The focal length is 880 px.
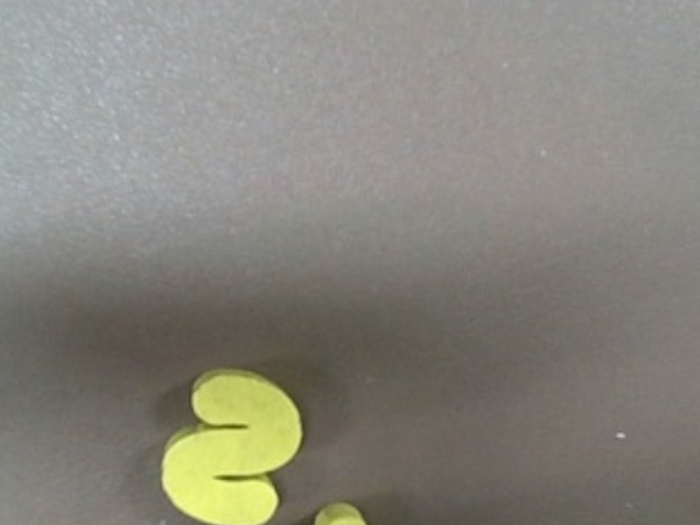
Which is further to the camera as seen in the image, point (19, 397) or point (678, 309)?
point (678, 309)

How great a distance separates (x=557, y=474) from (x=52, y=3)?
12.1 centimetres

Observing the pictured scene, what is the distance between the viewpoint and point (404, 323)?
0.509 feet

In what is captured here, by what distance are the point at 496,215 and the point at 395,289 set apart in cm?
2.3

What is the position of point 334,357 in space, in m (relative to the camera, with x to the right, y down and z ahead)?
(-0.003, 0.017, 0.153)

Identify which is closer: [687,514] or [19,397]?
[19,397]

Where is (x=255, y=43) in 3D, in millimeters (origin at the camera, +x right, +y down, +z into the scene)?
(-16, -36, 147)

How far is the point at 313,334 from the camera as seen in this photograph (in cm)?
15.2

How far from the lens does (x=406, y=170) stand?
0.505 feet

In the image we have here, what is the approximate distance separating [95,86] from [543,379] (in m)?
0.094

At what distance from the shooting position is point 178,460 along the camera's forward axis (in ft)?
0.460

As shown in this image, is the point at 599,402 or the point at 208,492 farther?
the point at 599,402

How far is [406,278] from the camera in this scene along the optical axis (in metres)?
0.155

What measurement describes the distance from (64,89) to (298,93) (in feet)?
0.124

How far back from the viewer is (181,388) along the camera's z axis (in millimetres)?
147

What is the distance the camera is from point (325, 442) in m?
0.153

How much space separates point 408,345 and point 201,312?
37 millimetres

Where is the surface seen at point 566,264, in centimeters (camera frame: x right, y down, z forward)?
(4.0, 0.1, 16.2)

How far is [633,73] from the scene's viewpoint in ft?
0.535

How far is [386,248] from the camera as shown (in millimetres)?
154

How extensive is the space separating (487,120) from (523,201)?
16 millimetres
